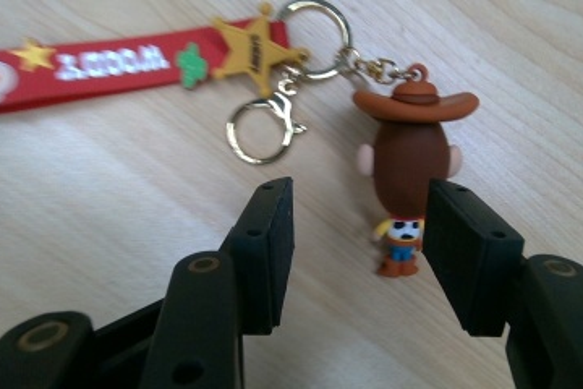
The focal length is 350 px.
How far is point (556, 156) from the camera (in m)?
0.15
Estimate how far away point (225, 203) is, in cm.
13.2
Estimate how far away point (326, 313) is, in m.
0.14
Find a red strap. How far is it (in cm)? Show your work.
Pixel: (39, 75)
Edge pixels: (103, 42), (111, 93)
Size in the image = sqrt((111 - 103)^2 + (93 - 42)^2) = 52 px
Real size: about 1.7 cm
Depth = focal length * real size / size in the image = 350 * 1.7 / 52 = 11.4 cm
